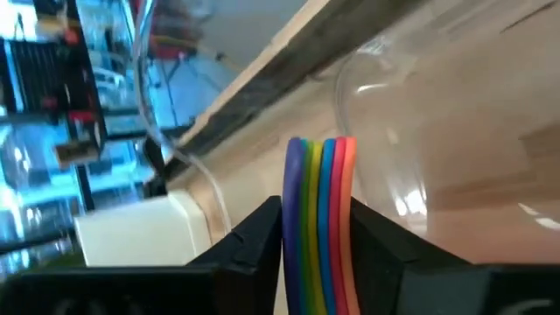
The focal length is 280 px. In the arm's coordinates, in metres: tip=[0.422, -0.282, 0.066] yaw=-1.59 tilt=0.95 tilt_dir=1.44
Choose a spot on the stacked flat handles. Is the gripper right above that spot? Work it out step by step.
Stacked flat handles: pixel (319, 189)
Going straight down, the gripper lands at: (409, 175)
Offset right in the picture ≈ 0.016 m, ignoring height (the point only appears left of the landing spot because of the viewpoint)
Offset up in the picture ≈ 0.015 m, ignoring height (the point only appears below the landing spot because of the viewpoint)
Picture right, in the arm's axes = (cos(yaw), sin(yaw)) = (cos(-1.59), sin(-1.59)) = (-0.019, -1.000)
Picture up, in the arm's axes = (-sin(yaw), cos(yaw)) = (1.000, -0.019)
Move = offset right × picture right + offset up × picture up = 0.016 × (-0.019, -1.000) + 0.015 × (1.000, -0.019) = (0.015, -0.016) m
Target = tip + move = (0.422, -0.282) + (0.015, -0.016) = (0.437, -0.298) m
Length of the move = √(0.015² + (-0.016)²) = 0.022 m
Lined up (within 0.02 m)? 0.022 ≥ 0.02, so no
